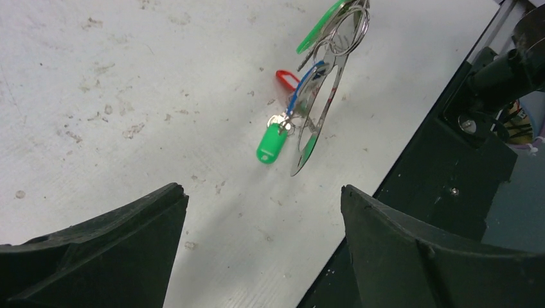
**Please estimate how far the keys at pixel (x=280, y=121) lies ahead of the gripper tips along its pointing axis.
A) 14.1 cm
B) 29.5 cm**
A)

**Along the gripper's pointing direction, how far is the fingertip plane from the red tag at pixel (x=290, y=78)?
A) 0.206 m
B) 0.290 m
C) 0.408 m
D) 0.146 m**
A)

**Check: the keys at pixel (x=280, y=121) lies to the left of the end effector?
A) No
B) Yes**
A)

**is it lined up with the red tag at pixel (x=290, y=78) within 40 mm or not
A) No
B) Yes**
A)

